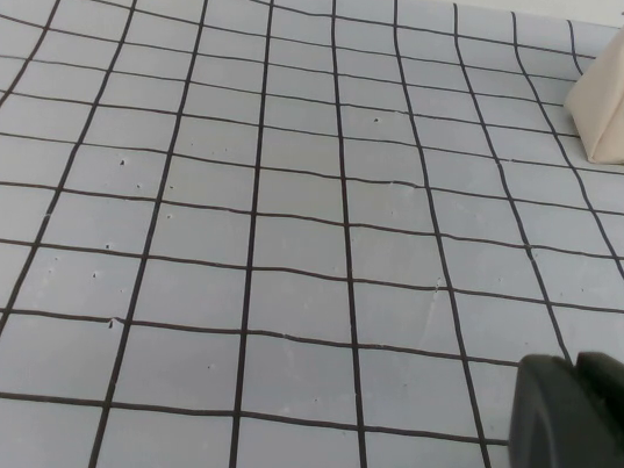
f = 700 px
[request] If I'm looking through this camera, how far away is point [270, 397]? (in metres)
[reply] Roughly 0.336 metres.
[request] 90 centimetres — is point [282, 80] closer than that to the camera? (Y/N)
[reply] Y
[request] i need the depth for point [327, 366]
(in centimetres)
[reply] Maybe 35.5 centimetres.
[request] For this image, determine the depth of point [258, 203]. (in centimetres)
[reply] It's about 43.7 centimetres away.
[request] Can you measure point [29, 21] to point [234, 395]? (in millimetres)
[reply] About 371 millimetres, straight-line.
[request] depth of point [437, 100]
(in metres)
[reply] Roughly 0.567 metres.
